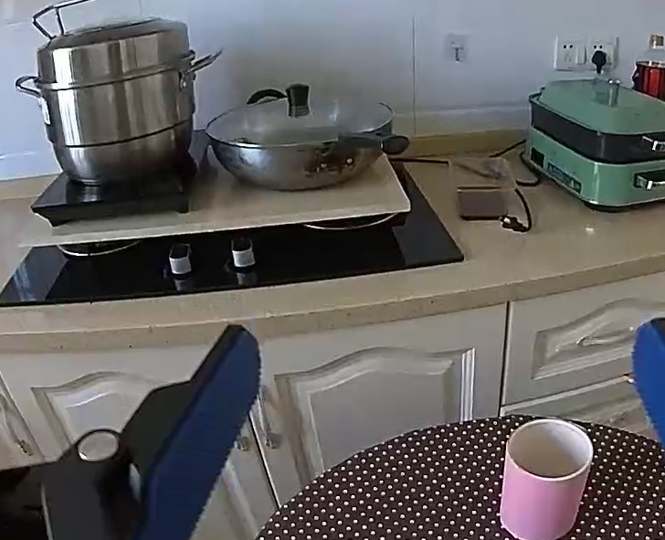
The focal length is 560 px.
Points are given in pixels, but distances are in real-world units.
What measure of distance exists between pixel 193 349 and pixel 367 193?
363 mm

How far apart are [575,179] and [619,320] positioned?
0.903 feet

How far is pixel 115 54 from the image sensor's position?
77.0cm

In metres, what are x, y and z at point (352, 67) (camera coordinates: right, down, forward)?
(0.035, -0.437, 1.168)

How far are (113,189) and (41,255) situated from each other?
22.0cm

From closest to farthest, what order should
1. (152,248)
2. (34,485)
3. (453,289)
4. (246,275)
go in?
(34,485) < (453,289) < (246,275) < (152,248)

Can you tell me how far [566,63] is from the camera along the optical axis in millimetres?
1190

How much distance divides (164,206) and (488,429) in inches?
22.66

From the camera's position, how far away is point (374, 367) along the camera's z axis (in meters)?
0.833

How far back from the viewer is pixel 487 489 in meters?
0.574

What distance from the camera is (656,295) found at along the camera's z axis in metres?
0.834

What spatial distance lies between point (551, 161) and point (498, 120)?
11.04 inches

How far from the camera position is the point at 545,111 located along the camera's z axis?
1.018 m

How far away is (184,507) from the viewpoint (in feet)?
0.315

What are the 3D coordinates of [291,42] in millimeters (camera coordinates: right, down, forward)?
(-99, -477, 1132)

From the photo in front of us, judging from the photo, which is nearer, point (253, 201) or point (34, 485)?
point (34, 485)

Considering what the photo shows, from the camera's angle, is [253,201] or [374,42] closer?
[253,201]

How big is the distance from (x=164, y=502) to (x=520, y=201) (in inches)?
39.16

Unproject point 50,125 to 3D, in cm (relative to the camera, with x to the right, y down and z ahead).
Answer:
(-47.3, -21.2, 82.3)

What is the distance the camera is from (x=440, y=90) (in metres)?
1.208

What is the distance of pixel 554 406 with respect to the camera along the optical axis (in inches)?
36.50

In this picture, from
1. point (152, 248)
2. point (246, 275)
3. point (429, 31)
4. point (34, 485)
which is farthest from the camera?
point (429, 31)
